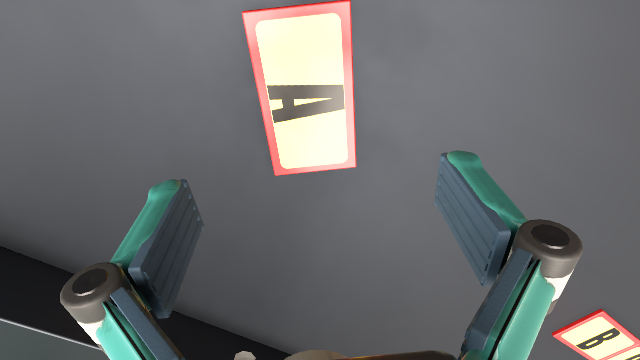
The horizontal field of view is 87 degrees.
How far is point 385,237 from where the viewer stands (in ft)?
0.89

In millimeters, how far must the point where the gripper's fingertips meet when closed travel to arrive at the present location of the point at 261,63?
88

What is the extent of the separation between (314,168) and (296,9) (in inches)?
3.76

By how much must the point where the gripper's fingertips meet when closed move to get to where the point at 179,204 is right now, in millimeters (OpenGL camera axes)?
(-48, -5, 16)

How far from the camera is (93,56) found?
7.14 inches

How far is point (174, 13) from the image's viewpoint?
0.17 meters

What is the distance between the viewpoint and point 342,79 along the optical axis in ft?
0.63

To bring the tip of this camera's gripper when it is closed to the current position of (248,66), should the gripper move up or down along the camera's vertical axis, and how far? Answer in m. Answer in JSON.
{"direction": "up", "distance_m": 0.067}

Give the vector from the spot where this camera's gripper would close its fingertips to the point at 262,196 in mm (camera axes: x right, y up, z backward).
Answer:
(-39, -8, -105)

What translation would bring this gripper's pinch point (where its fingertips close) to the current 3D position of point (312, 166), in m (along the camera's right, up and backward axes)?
(-0.003, 0.013, -0.087)

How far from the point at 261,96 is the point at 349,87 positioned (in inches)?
2.00

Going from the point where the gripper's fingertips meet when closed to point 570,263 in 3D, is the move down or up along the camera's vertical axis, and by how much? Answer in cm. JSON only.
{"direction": "down", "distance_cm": 1.7}

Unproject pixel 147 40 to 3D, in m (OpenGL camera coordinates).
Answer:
(-0.091, 0.073, -0.178)

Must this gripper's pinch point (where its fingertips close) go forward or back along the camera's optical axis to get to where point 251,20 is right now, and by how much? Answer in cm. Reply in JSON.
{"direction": "forward", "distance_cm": 3.5}

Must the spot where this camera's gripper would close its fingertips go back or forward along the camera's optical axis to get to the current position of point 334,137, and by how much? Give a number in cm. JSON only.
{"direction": "forward", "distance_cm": 7.6}

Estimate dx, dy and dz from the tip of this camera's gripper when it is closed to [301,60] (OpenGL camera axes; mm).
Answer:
(-8, 69, -48)

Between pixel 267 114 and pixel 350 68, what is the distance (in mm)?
55

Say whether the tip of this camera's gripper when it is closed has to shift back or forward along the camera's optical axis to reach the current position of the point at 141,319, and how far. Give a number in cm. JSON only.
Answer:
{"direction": "back", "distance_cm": 5.6}

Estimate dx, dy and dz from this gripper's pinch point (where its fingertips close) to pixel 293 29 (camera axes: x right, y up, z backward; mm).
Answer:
(-12, 82, -39)

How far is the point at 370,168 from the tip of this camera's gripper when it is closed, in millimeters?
103
